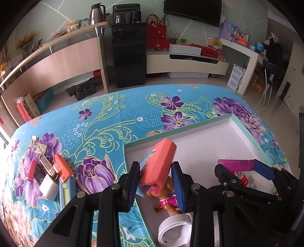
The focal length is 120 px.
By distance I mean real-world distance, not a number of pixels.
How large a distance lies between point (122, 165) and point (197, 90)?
34.0 cm

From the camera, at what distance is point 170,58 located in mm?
1110

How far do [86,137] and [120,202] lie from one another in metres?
0.225

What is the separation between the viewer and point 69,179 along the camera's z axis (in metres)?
0.162

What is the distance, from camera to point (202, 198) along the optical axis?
0.204 feet

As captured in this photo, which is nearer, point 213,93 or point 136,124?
point 136,124

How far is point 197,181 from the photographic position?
18.8cm

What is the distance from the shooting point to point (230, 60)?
5.030 feet

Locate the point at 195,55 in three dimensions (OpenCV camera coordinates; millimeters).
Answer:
(529, -986, 1166)

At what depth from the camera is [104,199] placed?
2.39 inches

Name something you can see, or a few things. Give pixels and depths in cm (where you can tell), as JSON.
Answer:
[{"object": "orange-red clip", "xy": [61, 167], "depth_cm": 17.1}, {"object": "white block", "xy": [48, 187]}, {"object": "coral-pink rectangular plastic block", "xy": [158, 164], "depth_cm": 10.9}, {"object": "gold metal tower model", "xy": [45, 159]}, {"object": "blue floral tablecloth", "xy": [117, 117], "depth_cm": 28.0}]

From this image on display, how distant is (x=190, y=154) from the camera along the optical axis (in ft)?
0.734

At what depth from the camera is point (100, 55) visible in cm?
64.9

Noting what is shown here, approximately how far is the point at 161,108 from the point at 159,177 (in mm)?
237

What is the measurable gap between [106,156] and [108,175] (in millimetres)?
42

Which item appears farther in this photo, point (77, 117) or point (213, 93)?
point (213, 93)

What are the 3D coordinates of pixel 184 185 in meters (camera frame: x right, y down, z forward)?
(0.023, 0.038, 0.079)

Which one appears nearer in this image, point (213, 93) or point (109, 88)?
point (213, 93)
